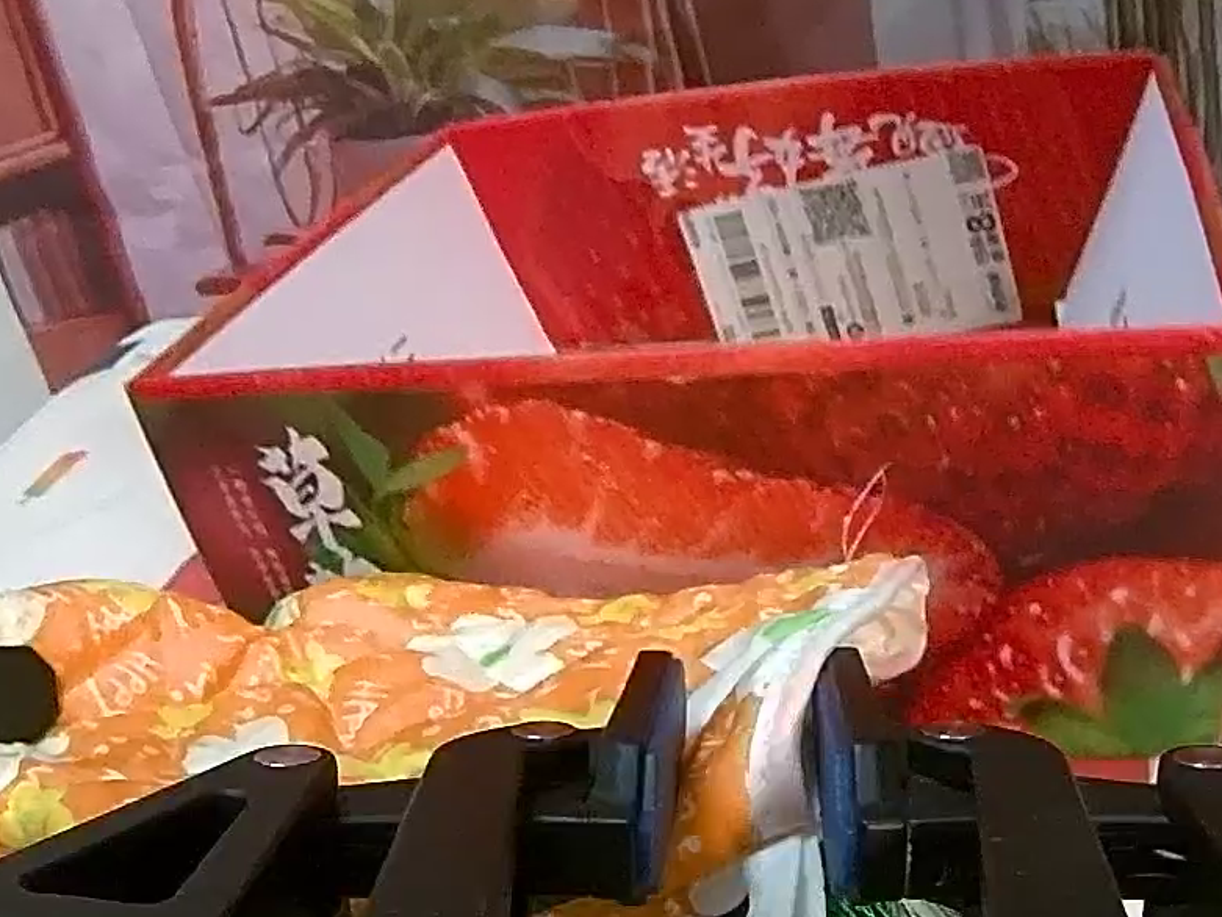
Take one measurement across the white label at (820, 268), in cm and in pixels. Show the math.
Real size ≈ 12.9 cm
Endpoints: (704, 293), (1001, 231)
Size in the image = √((1001 - 704)² + (293 - 231)²) = 303 px
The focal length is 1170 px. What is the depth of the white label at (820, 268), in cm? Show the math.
Distance = focal length × real size / size in the image = 1170 × 12.9 / 303 = 49.8 cm
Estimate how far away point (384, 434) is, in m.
0.292
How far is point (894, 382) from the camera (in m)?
0.247
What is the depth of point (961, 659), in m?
0.285
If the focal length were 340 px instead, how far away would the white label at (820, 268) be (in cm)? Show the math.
Distance = focal length × real size / size in the image = 340 × 12.9 / 303 = 14.5 cm
